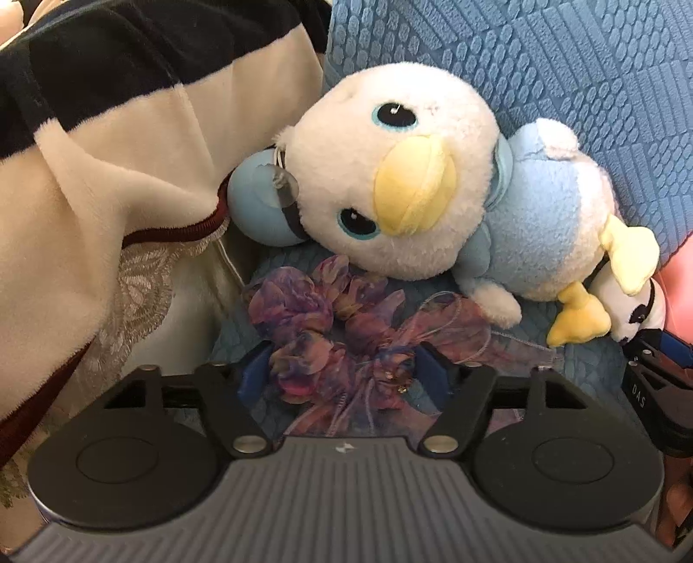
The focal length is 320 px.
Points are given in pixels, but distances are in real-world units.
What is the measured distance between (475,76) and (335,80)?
103 millimetres

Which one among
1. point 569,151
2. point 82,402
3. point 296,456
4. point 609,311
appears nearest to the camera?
point 296,456

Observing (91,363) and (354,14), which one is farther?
(354,14)

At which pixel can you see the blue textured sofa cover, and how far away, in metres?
(520, 65), 0.167 metres

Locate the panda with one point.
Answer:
(637, 303)

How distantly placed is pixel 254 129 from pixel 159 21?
3.96 inches

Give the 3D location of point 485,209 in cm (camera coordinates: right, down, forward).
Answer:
(7.7, -3.3, 16.4)

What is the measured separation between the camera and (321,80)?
0.234 m

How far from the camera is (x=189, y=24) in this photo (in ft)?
0.417

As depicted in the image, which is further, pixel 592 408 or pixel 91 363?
pixel 91 363

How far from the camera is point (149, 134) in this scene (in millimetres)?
115

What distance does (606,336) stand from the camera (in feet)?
0.667

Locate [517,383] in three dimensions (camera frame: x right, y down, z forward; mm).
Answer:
(53, 35, 86)

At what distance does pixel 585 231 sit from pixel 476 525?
18.2 cm

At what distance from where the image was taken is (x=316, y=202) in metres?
0.172

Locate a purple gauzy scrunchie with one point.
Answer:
(338, 329)

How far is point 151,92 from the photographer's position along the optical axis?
112mm

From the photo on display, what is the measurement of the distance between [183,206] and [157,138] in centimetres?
3.4

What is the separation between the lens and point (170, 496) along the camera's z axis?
0.040 meters

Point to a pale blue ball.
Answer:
(260, 204)

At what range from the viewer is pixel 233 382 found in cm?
9.0
